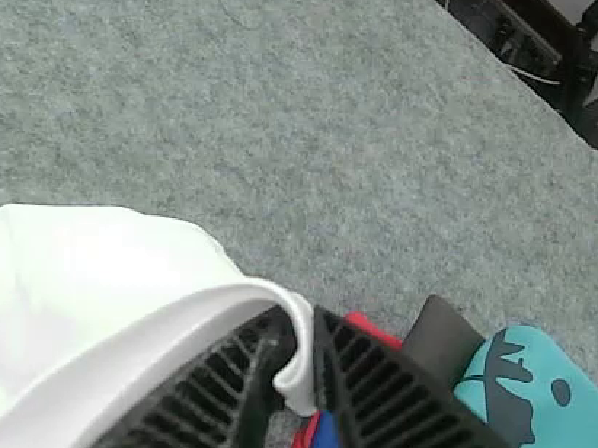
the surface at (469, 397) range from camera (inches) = 9
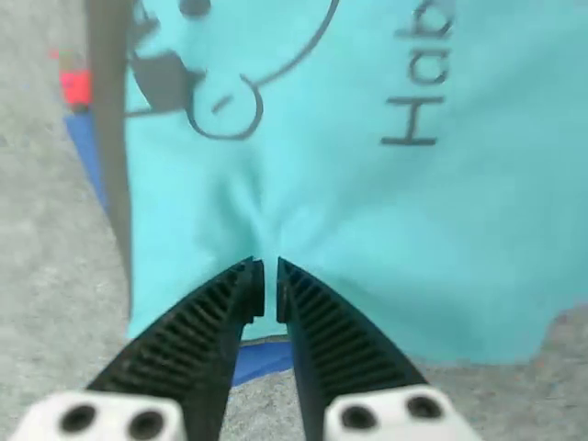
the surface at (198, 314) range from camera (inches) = 4
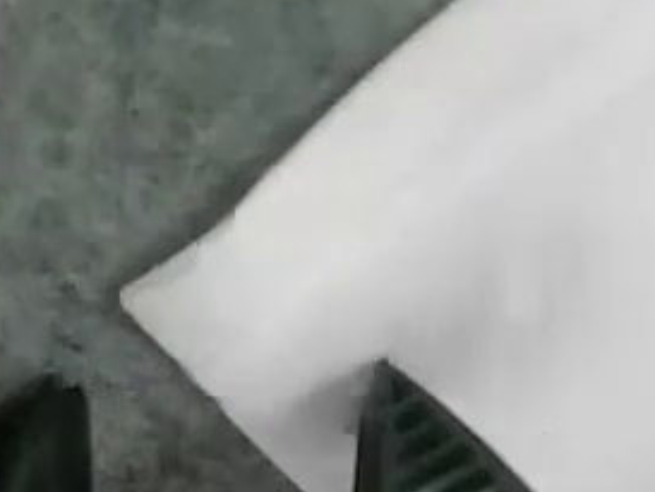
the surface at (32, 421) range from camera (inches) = 5
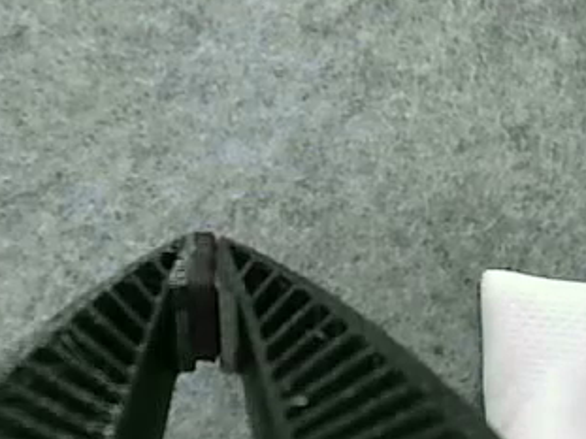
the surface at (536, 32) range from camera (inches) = 6
